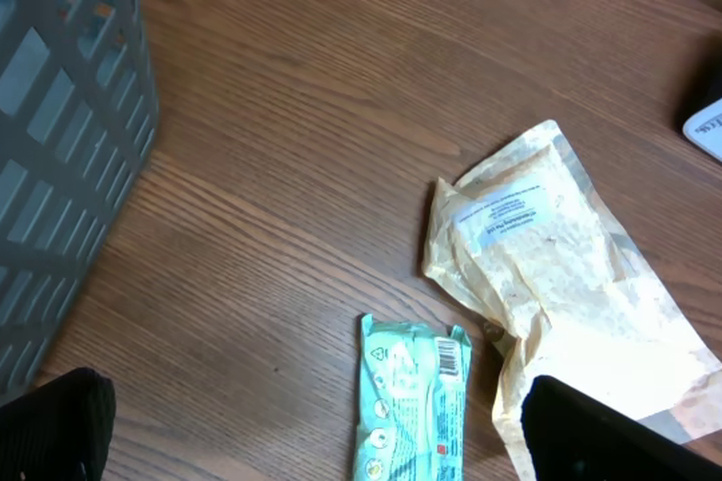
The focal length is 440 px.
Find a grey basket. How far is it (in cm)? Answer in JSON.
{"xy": [6, 175], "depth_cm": 15.0}
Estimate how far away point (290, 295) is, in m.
0.316
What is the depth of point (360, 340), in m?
0.315
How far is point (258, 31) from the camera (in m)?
0.353
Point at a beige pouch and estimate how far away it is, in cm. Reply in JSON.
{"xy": [552, 269], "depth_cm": 28.9}
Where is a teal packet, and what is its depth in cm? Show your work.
Pixel: (412, 402)
Endpoints: (357, 397), (465, 401)
Apparent span = sqrt((465 - 357)**2 + (401 - 397)**2) = 108 px
Physical span ~ 7.2 cm
Distance from the camera = focal length * physical span / apparent span = 440 * 7.2 / 108 = 29.3 cm
